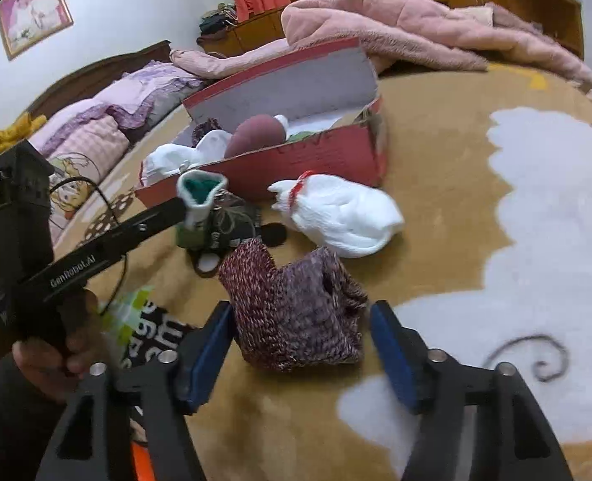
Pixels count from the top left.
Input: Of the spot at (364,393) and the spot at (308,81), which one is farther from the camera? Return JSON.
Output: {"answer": "spot at (308,81)"}
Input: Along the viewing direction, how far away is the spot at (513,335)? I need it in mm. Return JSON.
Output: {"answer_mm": 83}
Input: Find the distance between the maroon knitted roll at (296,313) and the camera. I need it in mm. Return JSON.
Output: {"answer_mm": 103}
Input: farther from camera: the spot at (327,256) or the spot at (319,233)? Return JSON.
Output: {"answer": "spot at (319,233)"}
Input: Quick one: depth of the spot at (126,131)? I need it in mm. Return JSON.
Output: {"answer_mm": 824}
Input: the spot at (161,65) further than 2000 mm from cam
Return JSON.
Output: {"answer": false}
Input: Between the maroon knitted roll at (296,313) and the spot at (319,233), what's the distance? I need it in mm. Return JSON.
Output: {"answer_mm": 51}
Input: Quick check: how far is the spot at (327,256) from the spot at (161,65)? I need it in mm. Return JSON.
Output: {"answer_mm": 1515}
